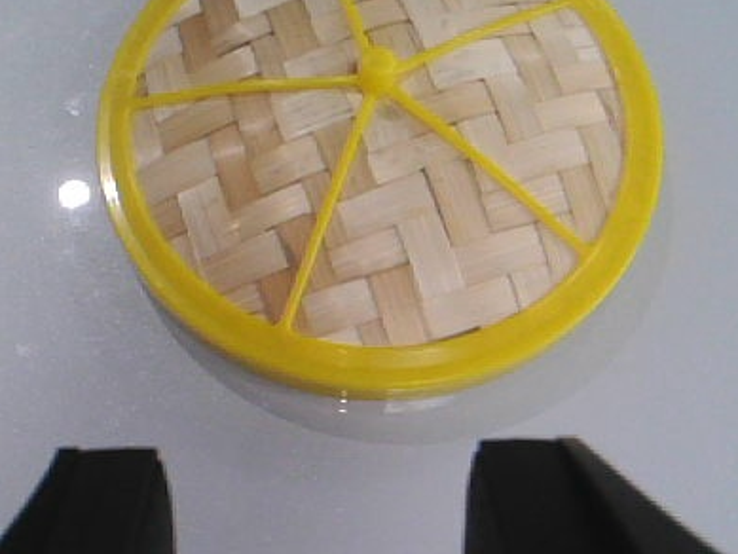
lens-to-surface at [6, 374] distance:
33.7 centimeters.
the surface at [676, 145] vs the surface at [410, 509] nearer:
The surface at [410, 509].
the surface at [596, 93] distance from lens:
37.1 centimeters.
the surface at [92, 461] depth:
10.1 centimeters.
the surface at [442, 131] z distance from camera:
34.3 centimeters.
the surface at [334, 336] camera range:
32.8 centimeters.
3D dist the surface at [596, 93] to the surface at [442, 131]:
6.9 centimeters.
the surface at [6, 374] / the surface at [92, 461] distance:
25.8 centimeters.
